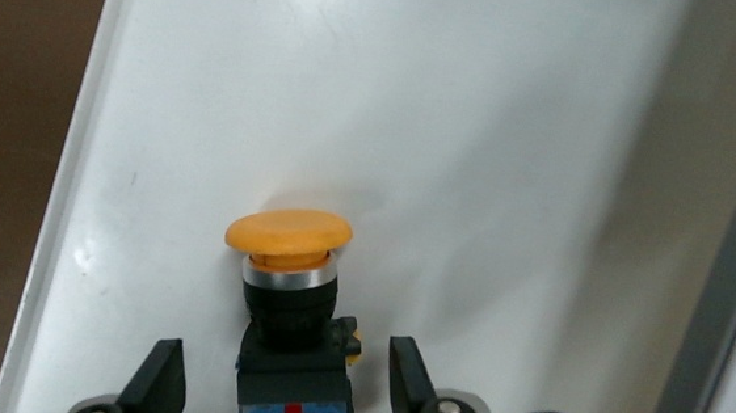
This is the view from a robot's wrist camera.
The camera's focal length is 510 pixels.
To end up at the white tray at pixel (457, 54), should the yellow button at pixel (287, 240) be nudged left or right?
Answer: Right
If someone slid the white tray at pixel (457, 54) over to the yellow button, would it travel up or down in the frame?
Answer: Down
